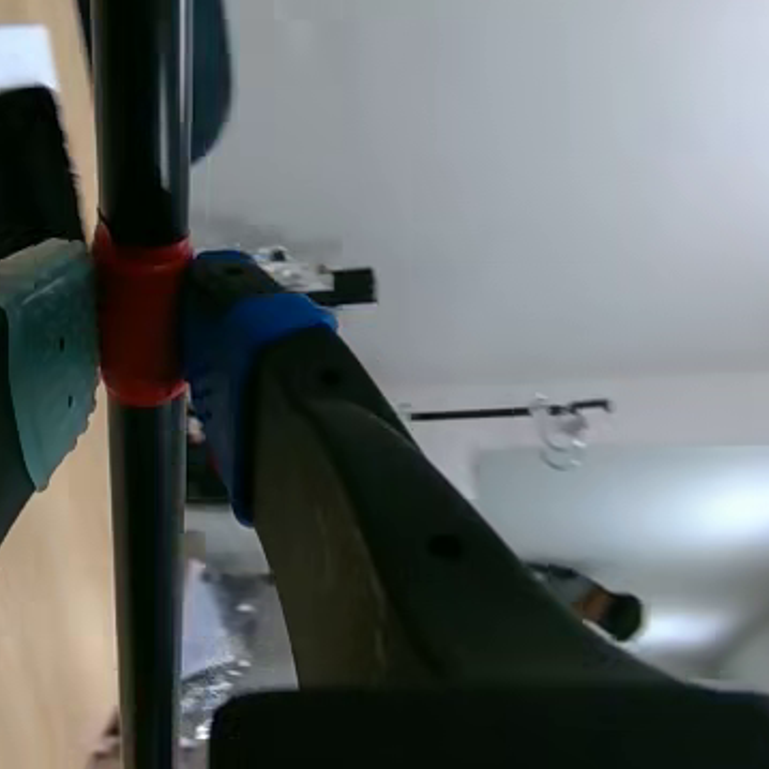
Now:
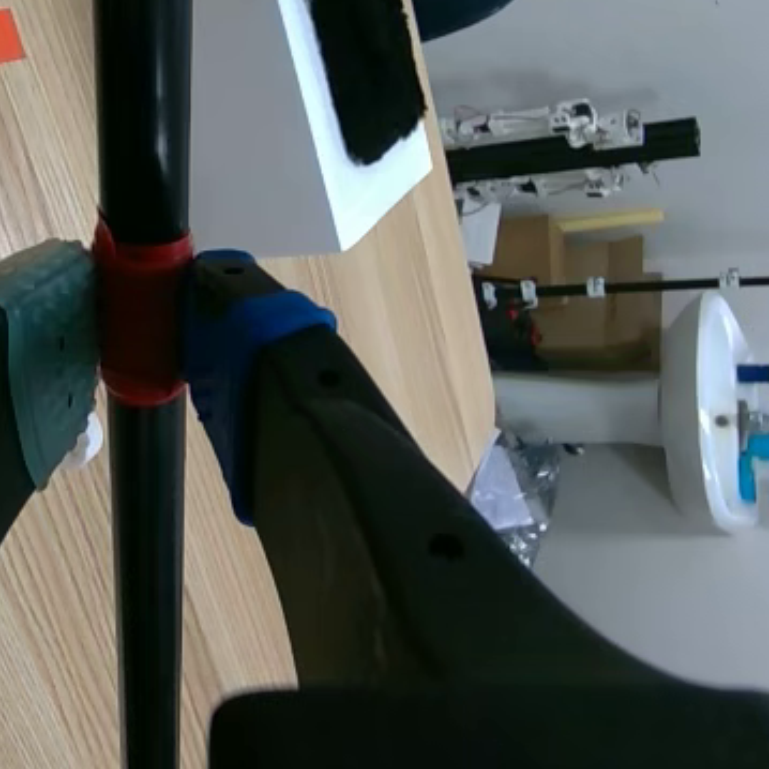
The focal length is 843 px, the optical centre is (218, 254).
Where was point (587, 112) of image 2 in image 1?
[283, 258]
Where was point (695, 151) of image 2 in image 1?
[372, 298]
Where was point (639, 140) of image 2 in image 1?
[329, 285]
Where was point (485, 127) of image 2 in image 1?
hidden
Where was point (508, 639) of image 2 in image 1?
on the gripper
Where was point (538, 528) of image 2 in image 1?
[239, 664]
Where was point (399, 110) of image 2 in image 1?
hidden
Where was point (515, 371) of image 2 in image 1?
[219, 505]
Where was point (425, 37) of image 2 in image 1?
hidden
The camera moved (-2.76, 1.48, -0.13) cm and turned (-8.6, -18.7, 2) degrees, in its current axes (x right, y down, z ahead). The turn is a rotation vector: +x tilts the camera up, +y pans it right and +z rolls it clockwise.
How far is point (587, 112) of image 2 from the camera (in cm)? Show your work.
Match in image 1: (283, 258)
Lens distortion: small
With the camera's turn undone = (283, 258) rotated by (8.6, 18.7, -2) degrees = (579, 117)
Disparity in x = 579 − 587 = -8 px, too small to triangulate
Depth by eye ≈ 176.0 cm
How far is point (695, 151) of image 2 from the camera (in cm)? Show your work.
Match in image 1: (372, 298)
Lens distortion: small
With the camera's turn undone = (372, 298) rotated by (8.6, 18.7, -2) degrees = (687, 156)
Disparity in x = 687 − 695 = -8 px, too small to triangulate
Depth by eye ≈ 171.7 cm
